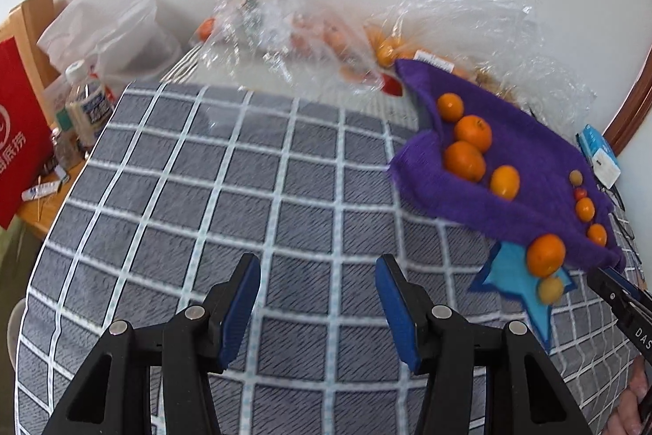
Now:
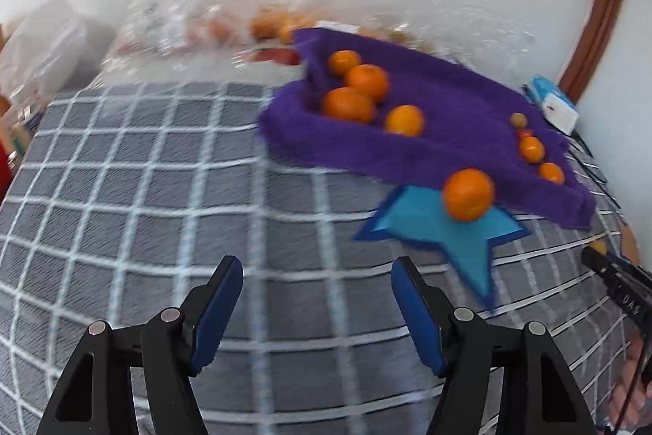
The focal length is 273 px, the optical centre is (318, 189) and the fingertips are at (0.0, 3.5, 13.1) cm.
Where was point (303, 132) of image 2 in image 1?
[438, 189]
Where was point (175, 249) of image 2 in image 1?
[323, 298]
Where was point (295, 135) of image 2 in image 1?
[430, 191]
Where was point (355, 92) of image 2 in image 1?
[475, 151]
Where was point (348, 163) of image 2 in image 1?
[467, 220]
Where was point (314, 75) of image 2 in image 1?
[436, 123]
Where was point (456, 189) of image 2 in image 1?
[540, 251]
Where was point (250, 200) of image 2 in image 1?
[396, 251]
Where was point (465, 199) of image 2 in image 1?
[545, 261]
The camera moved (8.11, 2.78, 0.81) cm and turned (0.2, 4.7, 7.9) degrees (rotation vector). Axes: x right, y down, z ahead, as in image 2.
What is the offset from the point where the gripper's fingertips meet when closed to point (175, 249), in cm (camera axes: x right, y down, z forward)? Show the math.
Same point in image 1: (323, 298)
Lens distortion: too large to triangulate
Depth ≈ 13.9 cm
Right of the camera ≈ -8.2 cm
Down from the camera ≈ 3.4 cm
From the fingertips = (right, down, depth) - fingertips = (-8.2, 3.4, 13.9) - (0.0, 3.5, 13.1) = (-8.2, -0.1, 0.8) cm
Would closing now pinch that exact spot? no
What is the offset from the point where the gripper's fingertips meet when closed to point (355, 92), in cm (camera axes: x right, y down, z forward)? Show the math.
Same point in image 1: (475, 151)
Lens distortion: too large to triangulate
Depth ≈ 20.8 cm
Right of the camera ≈ 3.0 cm
Down from the camera ≈ -7.8 cm
From the fingertips = (right, down, depth) - fingertips = (3.0, -7.8, 20.8) - (0.0, 3.5, 13.1) = (3.0, -11.3, 7.7) cm
Would closing now pinch that exact spot? no
